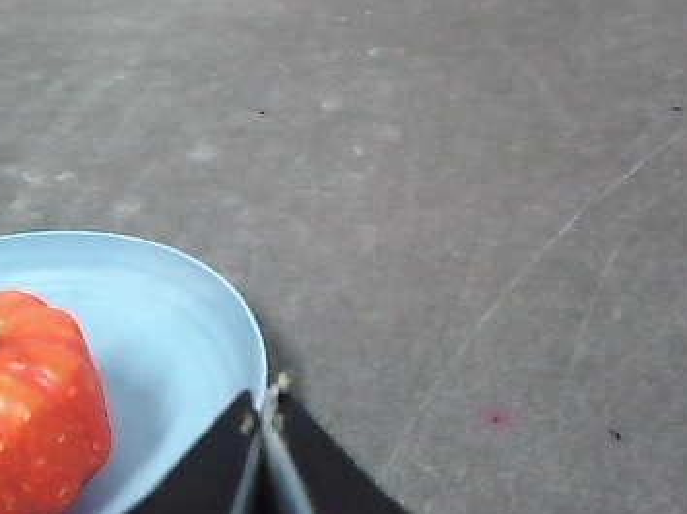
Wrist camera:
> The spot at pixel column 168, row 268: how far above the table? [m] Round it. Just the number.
0.02
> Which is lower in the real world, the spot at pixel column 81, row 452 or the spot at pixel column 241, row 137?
spot at pixel column 241, row 137
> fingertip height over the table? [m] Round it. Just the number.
0.12
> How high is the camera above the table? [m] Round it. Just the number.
0.21
